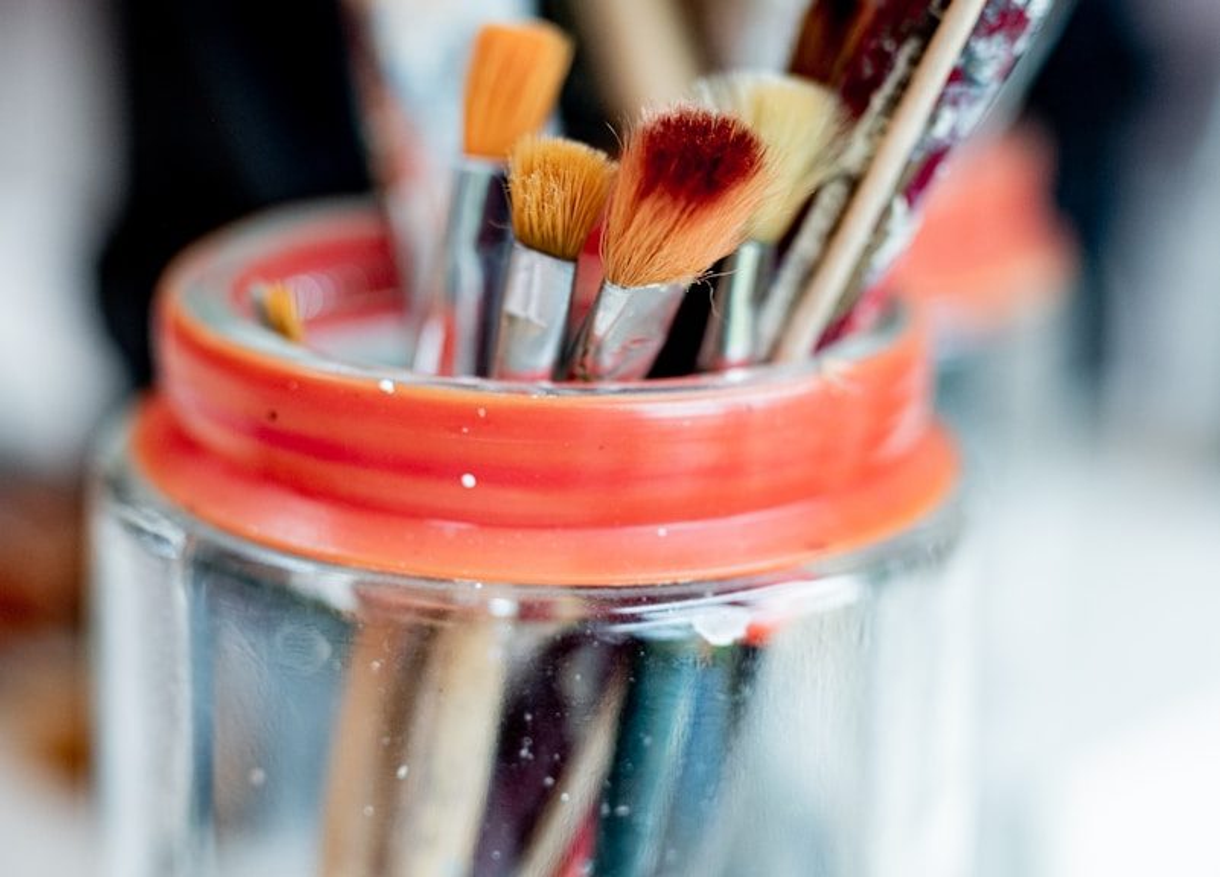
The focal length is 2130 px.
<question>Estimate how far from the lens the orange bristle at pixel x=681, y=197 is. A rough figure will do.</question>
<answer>Close to 20 cm.</answer>
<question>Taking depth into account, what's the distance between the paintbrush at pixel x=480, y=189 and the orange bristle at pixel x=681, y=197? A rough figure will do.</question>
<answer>Best guess: 3 cm.</answer>
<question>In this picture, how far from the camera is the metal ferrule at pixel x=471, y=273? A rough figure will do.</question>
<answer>Looks like 23 cm.</answer>
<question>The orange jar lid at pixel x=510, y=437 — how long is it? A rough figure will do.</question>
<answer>About 8 cm.</answer>
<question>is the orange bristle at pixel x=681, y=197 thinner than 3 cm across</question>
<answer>Yes</answer>
